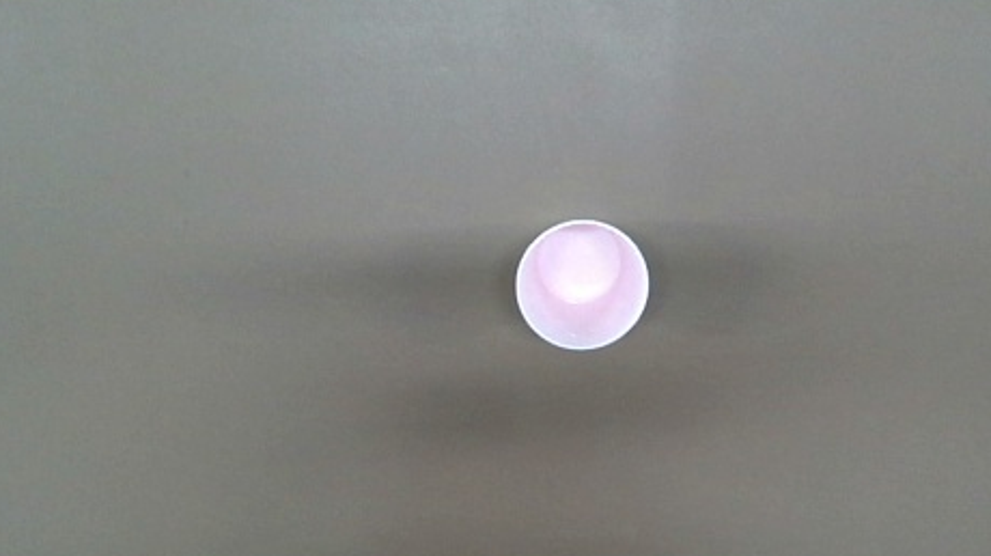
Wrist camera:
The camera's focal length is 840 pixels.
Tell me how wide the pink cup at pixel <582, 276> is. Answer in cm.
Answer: 8.3
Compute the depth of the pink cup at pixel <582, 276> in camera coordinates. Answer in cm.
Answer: 55.6
